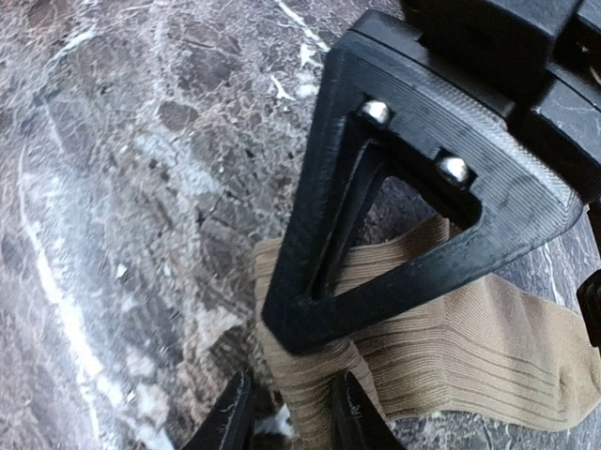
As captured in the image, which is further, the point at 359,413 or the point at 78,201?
the point at 78,201

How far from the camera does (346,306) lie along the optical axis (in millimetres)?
74

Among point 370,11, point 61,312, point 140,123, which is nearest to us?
point 370,11

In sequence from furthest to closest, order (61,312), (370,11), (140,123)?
(140,123), (61,312), (370,11)

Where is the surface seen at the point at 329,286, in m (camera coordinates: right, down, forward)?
(0.011, 0.017, 0.090)

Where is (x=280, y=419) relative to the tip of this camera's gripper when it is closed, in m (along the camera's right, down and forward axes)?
(-0.004, 0.014, 0.002)

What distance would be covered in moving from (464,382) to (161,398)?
12.2 centimetres

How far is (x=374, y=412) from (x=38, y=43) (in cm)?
21.3

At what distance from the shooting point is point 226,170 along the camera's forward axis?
121 mm

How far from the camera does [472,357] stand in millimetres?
121

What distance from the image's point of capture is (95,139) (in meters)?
0.11

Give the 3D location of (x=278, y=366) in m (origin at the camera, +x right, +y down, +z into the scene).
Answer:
(-0.004, 0.042, 0.090)

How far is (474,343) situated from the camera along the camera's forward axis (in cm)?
12.3

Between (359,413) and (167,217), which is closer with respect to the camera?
(359,413)

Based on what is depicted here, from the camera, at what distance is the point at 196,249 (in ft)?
0.35

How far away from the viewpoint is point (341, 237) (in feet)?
0.27

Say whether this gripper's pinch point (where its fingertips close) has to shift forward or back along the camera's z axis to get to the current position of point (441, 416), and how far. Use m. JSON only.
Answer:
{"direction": "forward", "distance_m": 0.019}

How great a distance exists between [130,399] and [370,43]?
0.12 m

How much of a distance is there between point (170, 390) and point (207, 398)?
1.2 centimetres

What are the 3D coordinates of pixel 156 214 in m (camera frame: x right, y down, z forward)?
(-0.048, -0.004, 0.107)

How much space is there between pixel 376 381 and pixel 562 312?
14.7cm

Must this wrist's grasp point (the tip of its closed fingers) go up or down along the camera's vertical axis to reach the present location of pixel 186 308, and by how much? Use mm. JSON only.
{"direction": "up", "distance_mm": 24}

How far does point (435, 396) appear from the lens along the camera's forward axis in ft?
0.35

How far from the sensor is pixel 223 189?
0.12 meters

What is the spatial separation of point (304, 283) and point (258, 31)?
146 millimetres

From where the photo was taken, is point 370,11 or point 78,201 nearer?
point 370,11

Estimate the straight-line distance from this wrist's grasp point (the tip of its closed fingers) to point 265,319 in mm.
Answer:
29
